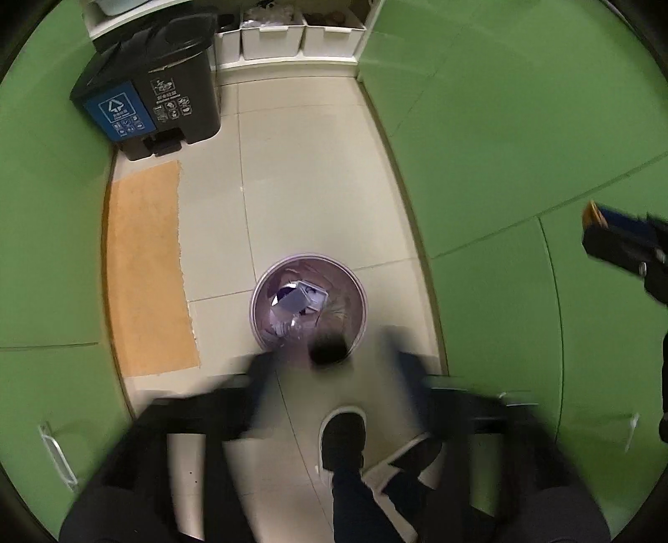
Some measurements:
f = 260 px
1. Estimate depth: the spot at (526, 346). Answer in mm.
372 mm
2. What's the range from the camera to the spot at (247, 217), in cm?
65 cm
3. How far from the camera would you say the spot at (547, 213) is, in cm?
29 cm
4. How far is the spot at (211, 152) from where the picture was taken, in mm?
661 mm
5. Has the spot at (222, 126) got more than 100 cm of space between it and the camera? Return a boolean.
false
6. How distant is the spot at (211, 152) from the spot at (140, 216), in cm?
29 cm
